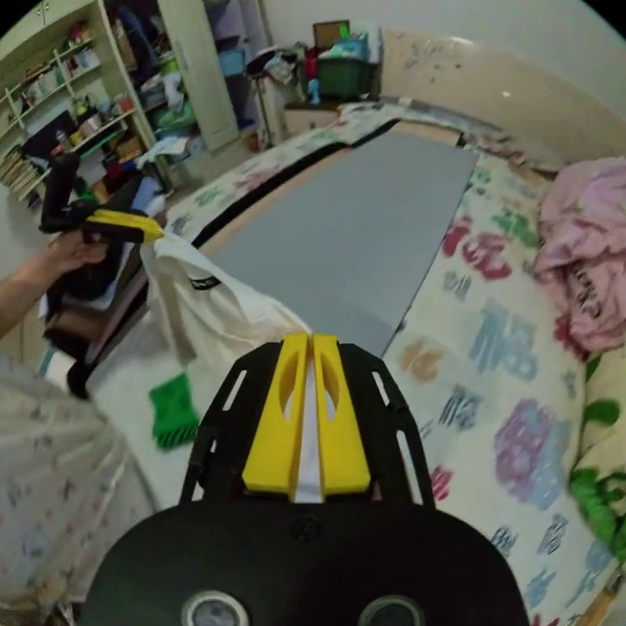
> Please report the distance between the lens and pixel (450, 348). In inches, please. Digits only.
19.8
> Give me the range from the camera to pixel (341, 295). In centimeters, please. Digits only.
61.3
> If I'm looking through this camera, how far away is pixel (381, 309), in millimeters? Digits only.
578
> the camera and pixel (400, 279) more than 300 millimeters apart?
Yep
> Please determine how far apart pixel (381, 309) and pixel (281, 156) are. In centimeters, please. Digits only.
114.4
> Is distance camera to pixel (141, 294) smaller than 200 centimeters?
Yep
